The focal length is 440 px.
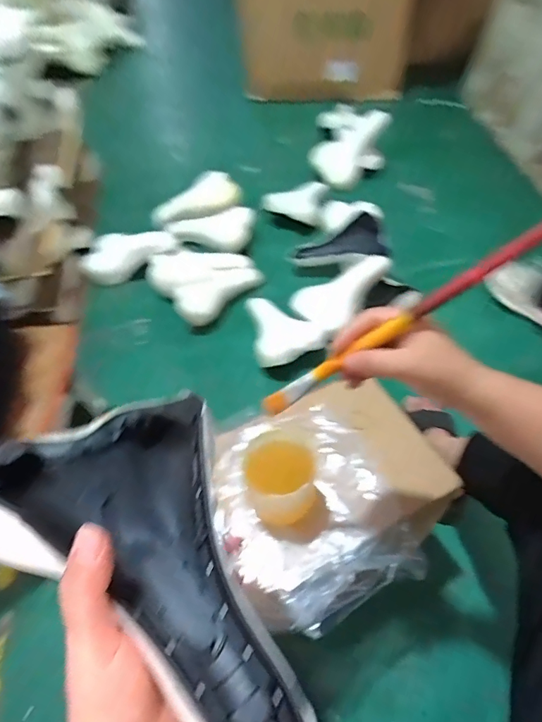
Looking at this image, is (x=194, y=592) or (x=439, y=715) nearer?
(x=194, y=592)

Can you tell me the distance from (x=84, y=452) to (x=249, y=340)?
751 millimetres

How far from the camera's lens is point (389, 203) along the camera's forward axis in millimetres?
1553

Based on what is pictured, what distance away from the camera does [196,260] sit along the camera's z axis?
1.218m

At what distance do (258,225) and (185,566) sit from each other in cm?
128.4

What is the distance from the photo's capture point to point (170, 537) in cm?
26.1

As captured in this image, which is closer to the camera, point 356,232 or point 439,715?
point 439,715

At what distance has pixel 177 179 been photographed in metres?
1.586

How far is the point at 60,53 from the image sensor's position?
1.989m

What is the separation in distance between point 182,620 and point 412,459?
1.560 feet

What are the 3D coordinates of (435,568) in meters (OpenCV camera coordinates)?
(0.292, 0.371, 0.724)

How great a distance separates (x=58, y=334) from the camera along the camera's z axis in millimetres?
836

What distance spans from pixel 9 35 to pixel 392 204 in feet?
3.696

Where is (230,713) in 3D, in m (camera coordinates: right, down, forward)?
(-0.019, 0.163, 0.185)

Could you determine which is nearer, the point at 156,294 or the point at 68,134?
the point at 156,294

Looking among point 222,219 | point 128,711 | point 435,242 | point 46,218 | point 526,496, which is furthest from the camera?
point 435,242

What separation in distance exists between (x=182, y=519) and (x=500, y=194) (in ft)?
5.444

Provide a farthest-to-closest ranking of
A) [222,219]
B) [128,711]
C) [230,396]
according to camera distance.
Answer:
[222,219] > [230,396] > [128,711]

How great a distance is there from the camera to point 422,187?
1.557 m

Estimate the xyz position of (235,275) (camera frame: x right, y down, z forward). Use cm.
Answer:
(-8.7, -20.9, 120.2)

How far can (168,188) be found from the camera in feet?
5.234

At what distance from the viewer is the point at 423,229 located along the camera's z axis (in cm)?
147.7

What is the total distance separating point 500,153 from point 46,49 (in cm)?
173.4
